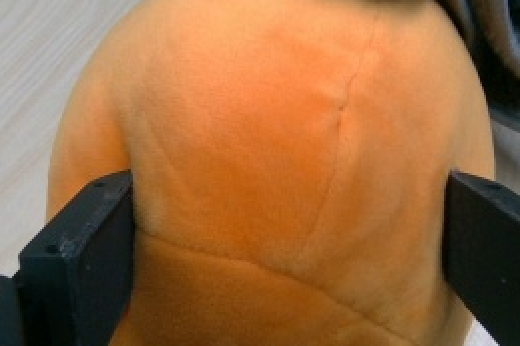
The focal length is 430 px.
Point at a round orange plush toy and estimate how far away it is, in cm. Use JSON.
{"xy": [277, 94], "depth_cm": 7.8}
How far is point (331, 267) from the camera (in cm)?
7.9
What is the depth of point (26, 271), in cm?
6.1
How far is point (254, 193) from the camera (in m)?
0.078
